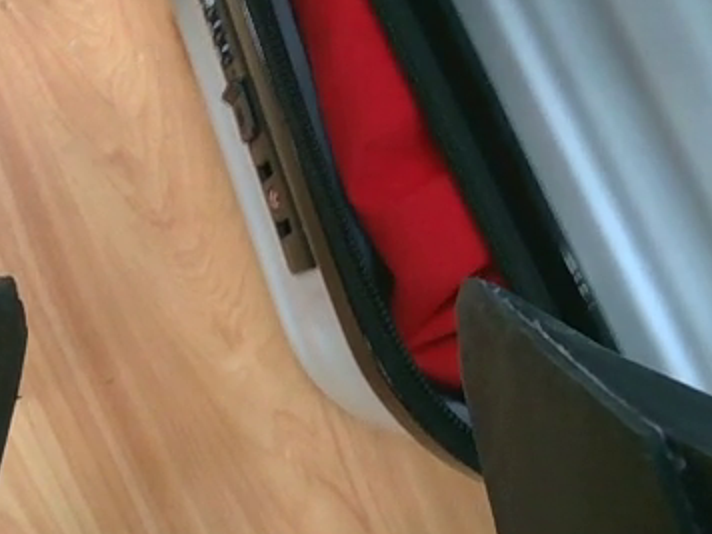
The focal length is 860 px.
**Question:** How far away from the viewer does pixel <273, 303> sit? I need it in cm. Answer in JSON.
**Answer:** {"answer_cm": 31.2}

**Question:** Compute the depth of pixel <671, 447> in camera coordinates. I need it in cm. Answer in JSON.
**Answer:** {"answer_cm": 8.3}

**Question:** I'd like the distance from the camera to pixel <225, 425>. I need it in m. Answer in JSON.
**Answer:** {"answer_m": 0.302}

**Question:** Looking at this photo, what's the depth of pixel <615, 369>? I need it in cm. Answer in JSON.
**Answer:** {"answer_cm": 10.7}

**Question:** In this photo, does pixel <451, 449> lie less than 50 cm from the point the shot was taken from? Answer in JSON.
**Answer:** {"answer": true}

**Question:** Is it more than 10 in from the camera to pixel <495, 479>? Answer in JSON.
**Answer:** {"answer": false}

